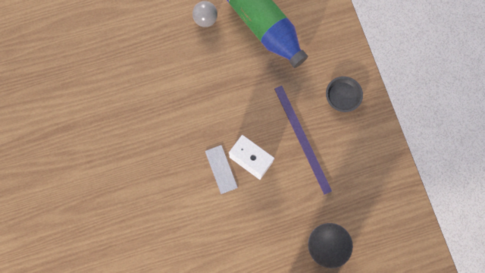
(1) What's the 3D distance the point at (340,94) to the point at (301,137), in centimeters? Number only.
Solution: 10
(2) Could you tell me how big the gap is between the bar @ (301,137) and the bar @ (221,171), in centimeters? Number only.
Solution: 12
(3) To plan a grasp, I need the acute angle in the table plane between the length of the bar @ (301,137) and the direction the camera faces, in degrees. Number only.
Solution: 25
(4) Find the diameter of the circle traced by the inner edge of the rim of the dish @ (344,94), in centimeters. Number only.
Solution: 5
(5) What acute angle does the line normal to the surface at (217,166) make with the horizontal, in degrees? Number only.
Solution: 90
